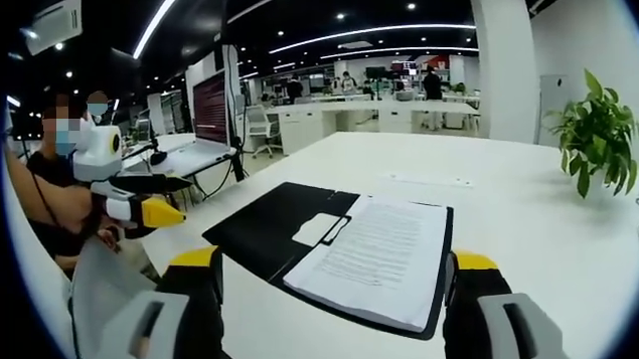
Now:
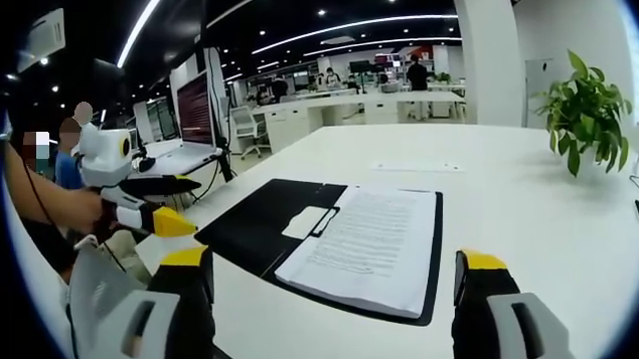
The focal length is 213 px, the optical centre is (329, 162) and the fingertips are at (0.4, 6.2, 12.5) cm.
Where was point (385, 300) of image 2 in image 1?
[391, 313]
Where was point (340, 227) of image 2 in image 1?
[351, 237]
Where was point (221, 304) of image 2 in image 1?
[230, 305]
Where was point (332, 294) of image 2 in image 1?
[339, 303]
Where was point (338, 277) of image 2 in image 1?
[346, 287]
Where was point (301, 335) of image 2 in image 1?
[306, 342]
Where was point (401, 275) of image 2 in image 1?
[407, 288]
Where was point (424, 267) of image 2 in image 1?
[430, 282]
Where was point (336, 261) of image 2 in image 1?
[345, 271]
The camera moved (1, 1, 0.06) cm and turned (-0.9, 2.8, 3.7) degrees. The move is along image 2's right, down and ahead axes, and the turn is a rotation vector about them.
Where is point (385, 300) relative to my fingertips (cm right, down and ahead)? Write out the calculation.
Match in image 1: (391, 313)
Lens distortion: too large to triangulate
Depth by eye ≈ 21.4 cm
Right of the camera ≈ 6.9 cm
Down from the camera ≈ 17.0 cm
Offset = (right, down, depth) - fingertips = (6.9, 17.0, 21.4) - (0.4, 6.2, 12.5) = (6.5, 10.8, 8.9) cm
If I closed now, would that point be between the fingertips? no
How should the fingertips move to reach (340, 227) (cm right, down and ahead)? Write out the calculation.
Match in image 1: (351, 237)
Lens distortion: small
Without the rotation = (351, 237) rotated by (0.9, -2.8, -3.7) degrees = (345, 232)
Disparity in x = 345 - 340 = 5 px, too small to triangulate
Depth by eye ≈ 37.4 cm
Right of the camera ≈ 2.1 cm
Down from the camera ≈ 11.9 cm
Offset = (right, down, depth) - fingertips = (2.1, 11.9, 37.4) - (0.4, 6.2, 12.5) = (1.7, 5.7, 24.9) cm
If I closed now, would that point be between the fingertips? no
